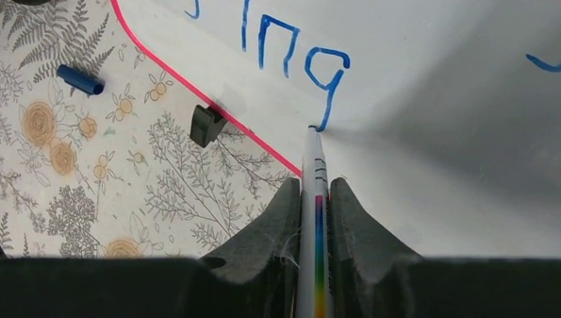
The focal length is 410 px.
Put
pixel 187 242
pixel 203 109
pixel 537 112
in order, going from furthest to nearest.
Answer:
pixel 187 242 > pixel 203 109 > pixel 537 112

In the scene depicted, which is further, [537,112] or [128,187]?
[128,187]

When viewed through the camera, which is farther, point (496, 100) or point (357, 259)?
point (496, 100)

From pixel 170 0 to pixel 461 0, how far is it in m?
0.158

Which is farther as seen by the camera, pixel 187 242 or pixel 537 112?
pixel 187 242

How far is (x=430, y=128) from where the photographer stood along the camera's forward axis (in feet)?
0.474

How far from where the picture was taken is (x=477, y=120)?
4.96 inches

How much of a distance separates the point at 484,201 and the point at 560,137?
4.8cm

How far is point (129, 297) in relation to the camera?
0.034 metres

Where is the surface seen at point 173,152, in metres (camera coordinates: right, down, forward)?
(-0.081, -0.006, 0.322)

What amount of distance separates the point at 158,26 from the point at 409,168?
0.170 m

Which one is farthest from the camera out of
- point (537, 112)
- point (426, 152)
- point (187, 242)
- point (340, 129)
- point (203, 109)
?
point (187, 242)

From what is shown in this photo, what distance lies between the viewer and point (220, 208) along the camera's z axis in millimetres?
308

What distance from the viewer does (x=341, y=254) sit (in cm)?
8.3

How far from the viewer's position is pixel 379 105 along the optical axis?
155 millimetres

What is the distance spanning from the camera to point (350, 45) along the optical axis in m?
0.143

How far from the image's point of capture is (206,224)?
1.030 feet

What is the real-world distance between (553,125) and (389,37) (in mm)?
55

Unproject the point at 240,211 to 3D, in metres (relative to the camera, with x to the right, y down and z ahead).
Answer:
(-0.028, 0.038, 0.301)

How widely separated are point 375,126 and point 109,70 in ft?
0.843

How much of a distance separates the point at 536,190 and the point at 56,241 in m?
0.380

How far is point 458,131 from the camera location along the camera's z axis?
13.5 cm

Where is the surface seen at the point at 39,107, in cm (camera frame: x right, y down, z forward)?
(-21.2, -4.6, 37.7)
